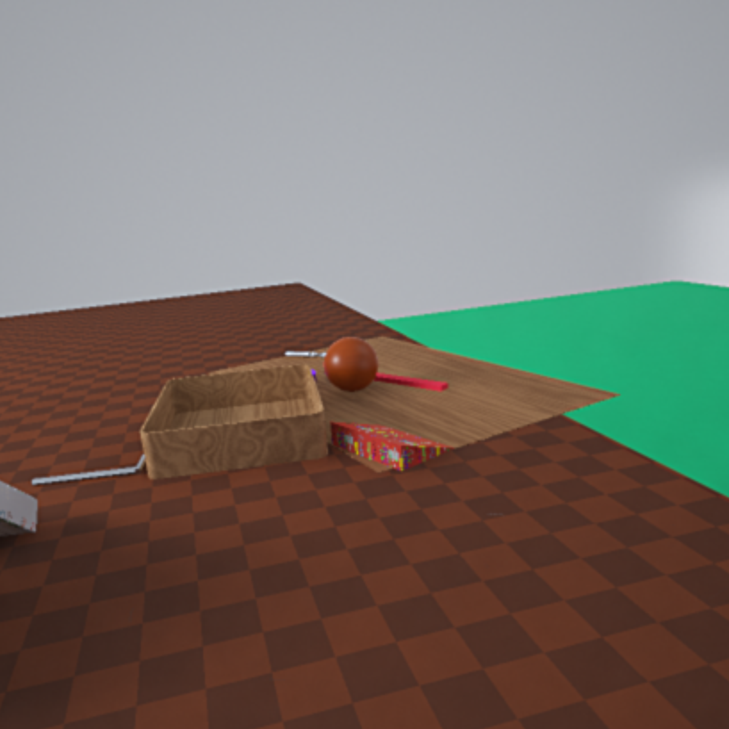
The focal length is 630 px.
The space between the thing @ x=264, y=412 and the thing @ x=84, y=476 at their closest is 0.6 centimetres.
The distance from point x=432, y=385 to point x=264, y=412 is 17.1 centimetres.
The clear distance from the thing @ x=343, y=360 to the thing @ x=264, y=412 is 1.9 centimetres.
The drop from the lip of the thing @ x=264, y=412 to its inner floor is 3.6 centimetres.
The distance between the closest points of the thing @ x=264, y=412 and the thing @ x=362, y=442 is 0.5 centimetres.
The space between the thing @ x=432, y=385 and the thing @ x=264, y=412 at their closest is 8.3 centimetres.
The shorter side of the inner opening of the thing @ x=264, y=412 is 13.7 centimetres.
